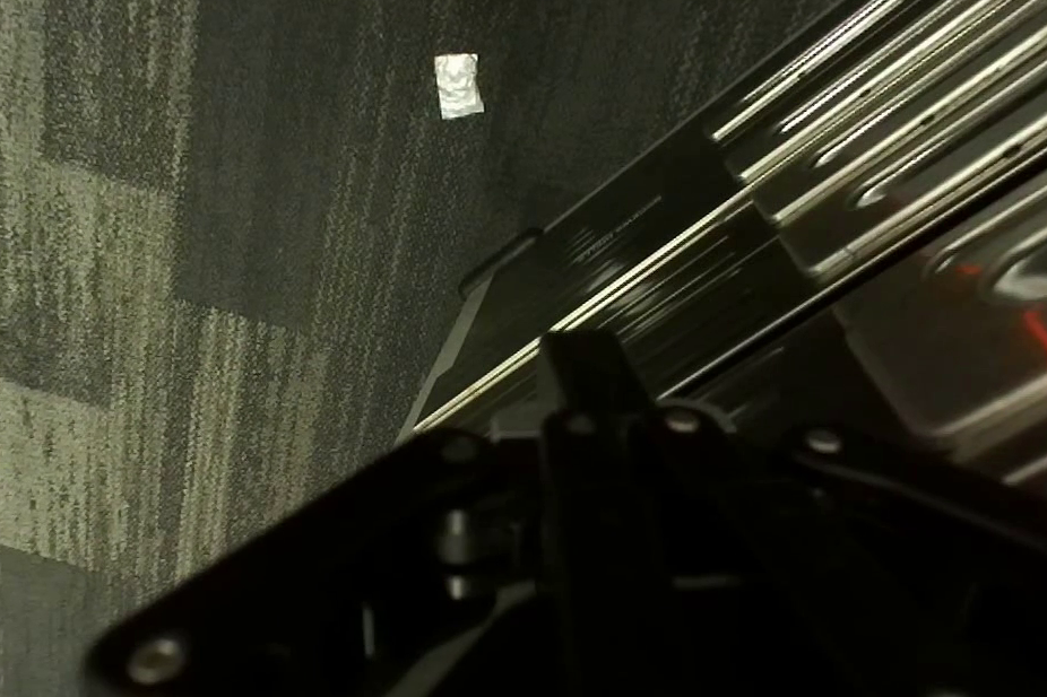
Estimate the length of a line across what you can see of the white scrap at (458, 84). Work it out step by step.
True size ~ 6.4 cm
Edge pixels: (454, 54), (463, 115)
Apparent size = sqrt((463 - 454)**2 + (115 - 54)**2) = 62 px
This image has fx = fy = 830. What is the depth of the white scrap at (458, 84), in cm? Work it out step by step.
Depth = focal length * true size / apparent size = 830 * 6.4 / 62 = 85.7 cm
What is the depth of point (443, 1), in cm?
86.4
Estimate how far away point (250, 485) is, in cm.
112.9
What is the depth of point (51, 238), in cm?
105.4
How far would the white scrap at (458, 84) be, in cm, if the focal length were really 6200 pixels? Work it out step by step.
Depth = focal length * true size / apparent size = 6200 * 6.4 / 62 = 640.0 cm
